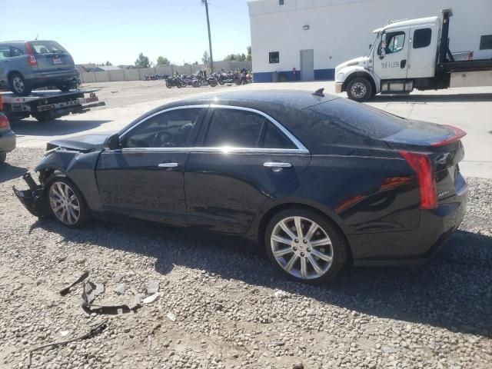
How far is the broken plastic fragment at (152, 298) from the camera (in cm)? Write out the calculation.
Opposite edges: (142, 303), (160, 294)
True size ≈ 16.3 cm
Size in pixels = sqrt((160 - 142)^2 + (303 - 294)^2) = 20 px
Focal length ≈ 390 px
Distance from the camera = focal length * true size / size in pixels = 390 * 16.3 / 20 = 317.9 cm
